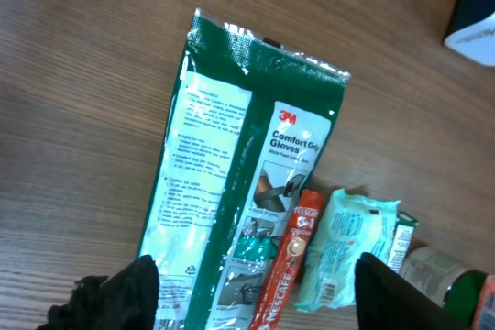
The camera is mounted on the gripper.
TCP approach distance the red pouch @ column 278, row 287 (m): 0.12
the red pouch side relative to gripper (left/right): right
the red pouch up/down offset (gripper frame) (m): down by 0.14
